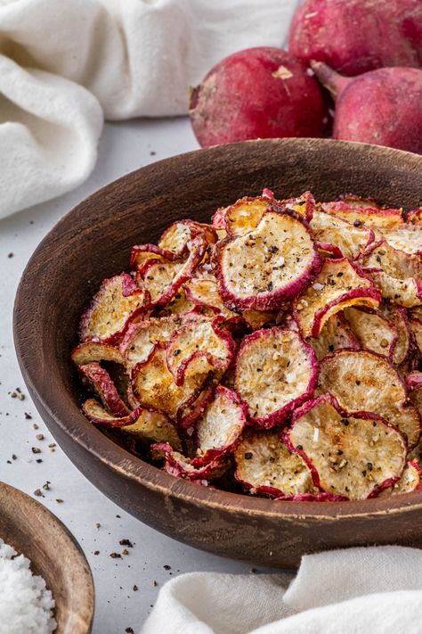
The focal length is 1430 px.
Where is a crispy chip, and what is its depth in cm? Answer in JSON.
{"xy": [347, 448], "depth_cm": 41.3}
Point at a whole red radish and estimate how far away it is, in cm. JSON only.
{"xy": [257, 99], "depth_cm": 56.5}
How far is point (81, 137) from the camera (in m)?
0.607
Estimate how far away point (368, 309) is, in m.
0.434
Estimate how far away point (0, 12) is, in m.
0.593
